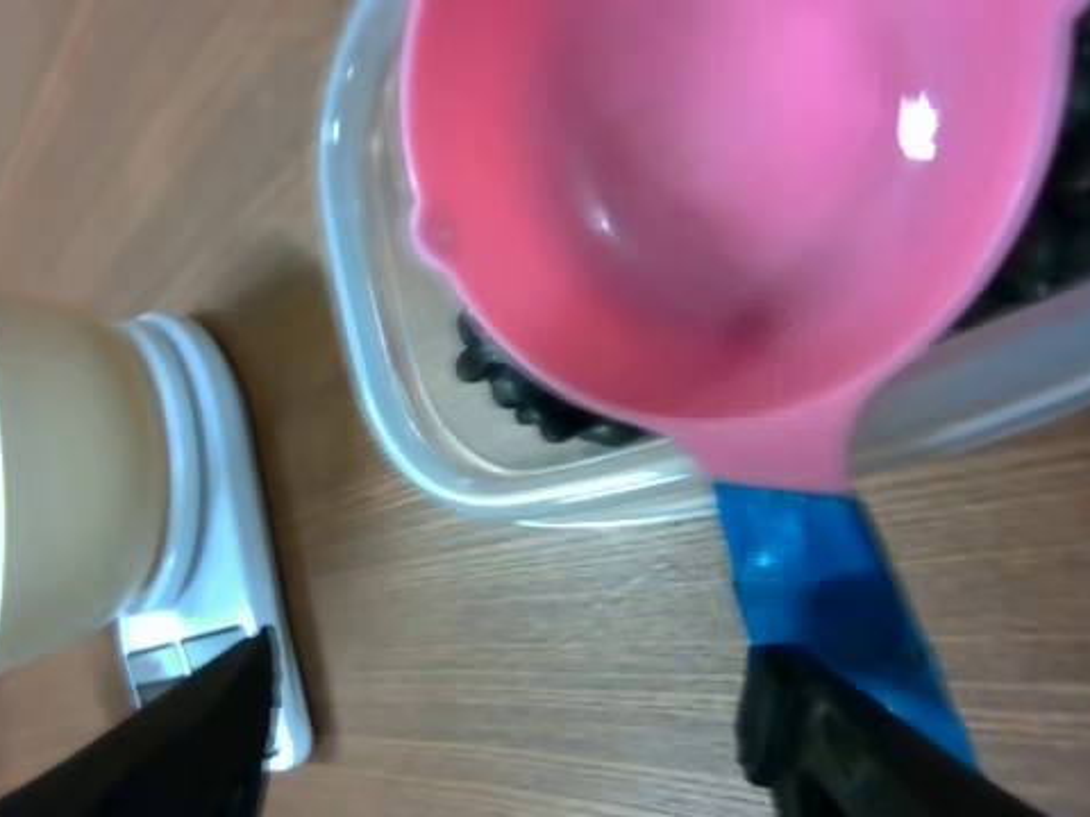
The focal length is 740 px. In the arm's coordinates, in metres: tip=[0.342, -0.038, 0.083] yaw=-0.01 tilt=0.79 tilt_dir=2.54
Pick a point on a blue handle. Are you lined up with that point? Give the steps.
Blue handle: pixel (814, 525)
Spot straight below the gripper: (798, 552)
Gap right in the image ~ 0.030 m
Gap up in the image ~ 0.020 m
Image right, in the arm's axes = (cos(yaw), sin(yaw)) = (cos(-0.01), sin(-0.01)) = (1.000, -0.010)
Image up, in the arm's axes = (-sin(yaw), cos(yaw)) = (0.010, 1.000)
Move = gap right * image right + gap up * image up = 0.030 * (1.000, -0.010) + 0.020 * (0.010, 1.000) = (0.030, 0.020) m
Goal = tip + move = (0.342, -0.038) + (0.030, 0.020) = (0.372, -0.018) m
Distance to move = sqrt(0.030**2 + 0.020**2) = 0.036 m
Lined up (within 0.02 m)? 0.036 >= 0.02, so no
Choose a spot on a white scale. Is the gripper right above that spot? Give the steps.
White scale: pixel (207, 600)
Spot straight below the gripper: (798, 552)
Gap right in the image ~ -0.248 m
Gap up in the image ~ -0.054 m
Image right, in the arm's axes = (cos(yaw), sin(yaw)) = (cos(-0.01), sin(-0.01)) = (1.000, -0.010)
Image up, in the arm's axes = (-sin(yaw), cos(yaw)) = (0.010, 1.000)
Move = gap right * image right + gap up * image up = -0.248 * (1.000, -0.010) + (-0.054) * (0.010, 1.000) = (-0.249, -0.052) m
Goal = tip + move = (0.342, -0.038) + (-0.249, -0.052) = (0.093, -0.090) m
Distance to move = sqrt((-0.249)**2 + (-0.052)**2) = 0.254 m
Lined up (within 0.02 m)? 0.254 >= 0.02, so no
